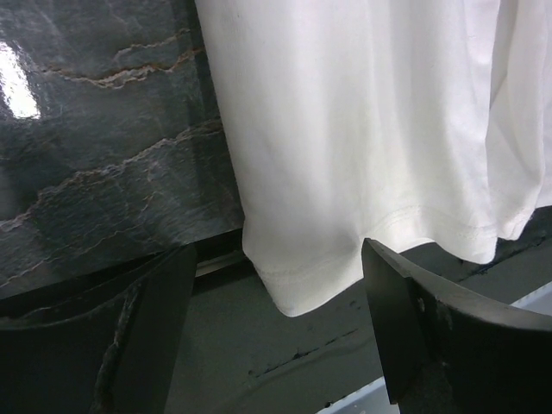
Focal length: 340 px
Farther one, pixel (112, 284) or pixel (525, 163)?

pixel (525, 163)

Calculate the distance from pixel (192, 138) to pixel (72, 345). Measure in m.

0.076

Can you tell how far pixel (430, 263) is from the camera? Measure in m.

0.205

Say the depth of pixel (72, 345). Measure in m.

0.063

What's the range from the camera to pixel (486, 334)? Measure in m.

0.060

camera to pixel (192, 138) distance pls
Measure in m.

0.120

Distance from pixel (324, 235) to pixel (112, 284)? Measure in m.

0.081

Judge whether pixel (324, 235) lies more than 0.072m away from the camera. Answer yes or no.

Yes.

